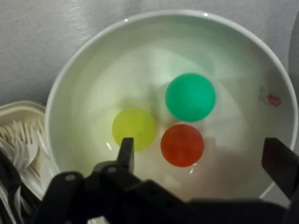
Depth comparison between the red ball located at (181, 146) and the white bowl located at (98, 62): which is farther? red ball
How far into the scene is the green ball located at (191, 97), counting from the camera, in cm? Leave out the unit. 19.3
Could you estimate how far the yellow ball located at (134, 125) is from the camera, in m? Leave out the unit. 0.204
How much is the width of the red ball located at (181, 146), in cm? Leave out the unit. 3.8
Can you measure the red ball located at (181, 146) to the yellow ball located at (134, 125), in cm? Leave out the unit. 4.4
